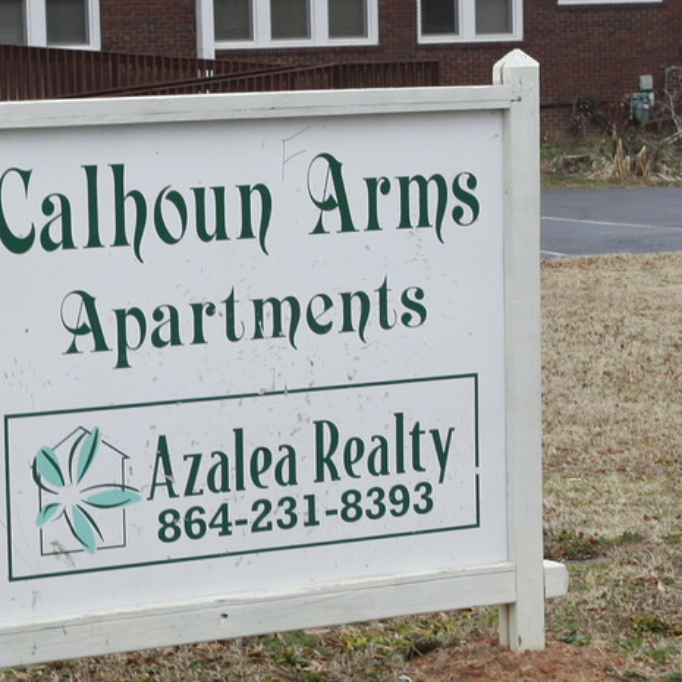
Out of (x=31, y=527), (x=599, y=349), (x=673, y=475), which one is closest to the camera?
(x=31, y=527)

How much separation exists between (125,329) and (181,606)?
0.68 metres

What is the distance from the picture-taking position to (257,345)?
15.0 feet

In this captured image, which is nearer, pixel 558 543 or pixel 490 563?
pixel 490 563

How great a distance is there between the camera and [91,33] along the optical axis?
2957 cm

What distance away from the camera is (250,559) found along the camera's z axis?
4583 mm

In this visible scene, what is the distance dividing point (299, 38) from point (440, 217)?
86.9ft

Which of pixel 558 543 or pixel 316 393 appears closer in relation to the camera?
pixel 316 393

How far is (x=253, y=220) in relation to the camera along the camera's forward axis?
455 cm

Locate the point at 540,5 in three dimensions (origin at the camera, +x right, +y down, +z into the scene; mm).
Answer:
(3383, -5697, 32356)

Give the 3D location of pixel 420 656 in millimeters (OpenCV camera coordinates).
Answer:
(224, 890, 5271)

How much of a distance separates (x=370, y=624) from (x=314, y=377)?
1.28 m

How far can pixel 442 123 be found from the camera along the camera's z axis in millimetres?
4739

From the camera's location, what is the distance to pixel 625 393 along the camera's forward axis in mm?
9727

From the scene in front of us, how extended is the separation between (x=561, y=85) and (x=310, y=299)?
28.6 m

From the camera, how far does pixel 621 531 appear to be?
6.59m

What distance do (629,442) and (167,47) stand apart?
2248 cm

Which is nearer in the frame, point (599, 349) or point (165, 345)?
point (165, 345)

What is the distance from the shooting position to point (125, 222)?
4413 mm

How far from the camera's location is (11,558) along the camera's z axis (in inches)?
170

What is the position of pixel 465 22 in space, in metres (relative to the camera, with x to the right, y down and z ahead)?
(2.08, -5.33, 31.88)

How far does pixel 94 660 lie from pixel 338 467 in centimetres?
105

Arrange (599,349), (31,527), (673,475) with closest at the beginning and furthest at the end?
(31,527) < (673,475) < (599,349)
